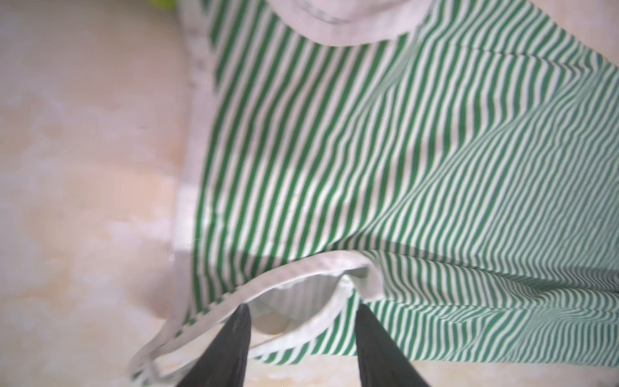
The spot at [53, 283] is it farther from camera than the spot at [315, 340]? Answer yes or no.
no
The spot at [71, 62] is it farther from camera than the spot at [551, 152]? Answer yes or no.
no
The spot at [346, 237] is it farther from camera than the spot at [95, 126]? Answer yes or no.
yes
quick q: the spot at [94, 86] under 5.6 centimetres from the cam? Answer yes or no.
no
